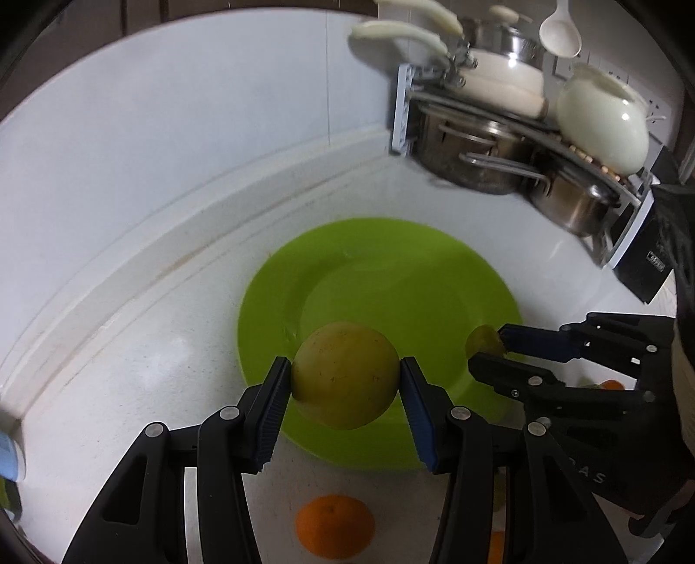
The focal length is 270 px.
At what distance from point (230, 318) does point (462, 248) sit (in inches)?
8.60

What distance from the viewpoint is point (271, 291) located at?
0.205m

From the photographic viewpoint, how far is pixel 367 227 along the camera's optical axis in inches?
9.95

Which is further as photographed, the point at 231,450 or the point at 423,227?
the point at 423,227

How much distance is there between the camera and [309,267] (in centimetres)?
22.6

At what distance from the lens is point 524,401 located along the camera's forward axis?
0.308 feet

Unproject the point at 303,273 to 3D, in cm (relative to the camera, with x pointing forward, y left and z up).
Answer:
(22.2, 3.4, 1.7)

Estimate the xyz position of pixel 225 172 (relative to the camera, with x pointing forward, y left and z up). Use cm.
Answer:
(24.9, 12.9, 13.2)

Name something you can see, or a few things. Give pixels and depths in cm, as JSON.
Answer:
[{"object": "large yellow-green fruit", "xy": [345, 378], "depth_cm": 9.8}, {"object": "wide lime-green plate", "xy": [391, 278], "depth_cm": 22.9}, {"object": "white kitchen counter", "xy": [130, 347], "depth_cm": 18.6}]

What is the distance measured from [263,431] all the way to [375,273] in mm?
179

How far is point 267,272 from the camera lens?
0.214m

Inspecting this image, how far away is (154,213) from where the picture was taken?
0.209 metres

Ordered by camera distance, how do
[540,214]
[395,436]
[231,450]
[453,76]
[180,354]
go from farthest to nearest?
[540,214]
[453,76]
[180,354]
[395,436]
[231,450]

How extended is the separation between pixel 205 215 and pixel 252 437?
0.814ft

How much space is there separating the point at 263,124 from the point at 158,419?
304 mm

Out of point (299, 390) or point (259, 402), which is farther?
point (299, 390)

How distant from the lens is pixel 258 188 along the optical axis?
27.8 centimetres

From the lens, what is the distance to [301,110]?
266 mm
